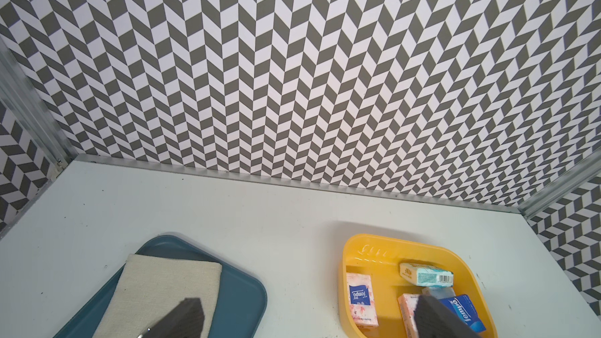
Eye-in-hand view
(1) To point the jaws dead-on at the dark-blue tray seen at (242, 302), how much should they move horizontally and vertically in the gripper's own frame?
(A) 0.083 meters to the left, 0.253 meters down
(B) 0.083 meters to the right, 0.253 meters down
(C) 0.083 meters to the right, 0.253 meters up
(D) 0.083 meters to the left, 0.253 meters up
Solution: (A) 0.083 meters to the left, 0.253 meters down
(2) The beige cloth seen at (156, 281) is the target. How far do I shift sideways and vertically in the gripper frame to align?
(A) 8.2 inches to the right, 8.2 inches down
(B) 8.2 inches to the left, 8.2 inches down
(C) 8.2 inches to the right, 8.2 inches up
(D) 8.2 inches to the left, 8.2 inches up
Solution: (B) 8.2 inches to the left, 8.2 inches down
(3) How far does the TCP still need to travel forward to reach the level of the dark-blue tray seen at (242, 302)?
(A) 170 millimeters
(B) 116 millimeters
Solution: (A) 170 millimeters
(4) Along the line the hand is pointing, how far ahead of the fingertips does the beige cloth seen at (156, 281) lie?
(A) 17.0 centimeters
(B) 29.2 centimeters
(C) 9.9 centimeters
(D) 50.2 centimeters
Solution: (A) 17.0 centimeters
